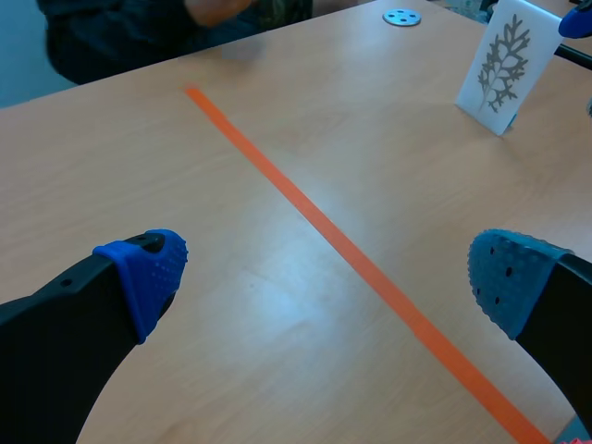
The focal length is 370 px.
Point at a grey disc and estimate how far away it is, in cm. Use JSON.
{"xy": [400, 18], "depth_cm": 72.9}
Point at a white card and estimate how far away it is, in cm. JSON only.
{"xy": [521, 41], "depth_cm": 42.8}
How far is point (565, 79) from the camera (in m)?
0.603
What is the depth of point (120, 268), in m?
0.084
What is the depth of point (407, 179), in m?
0.436
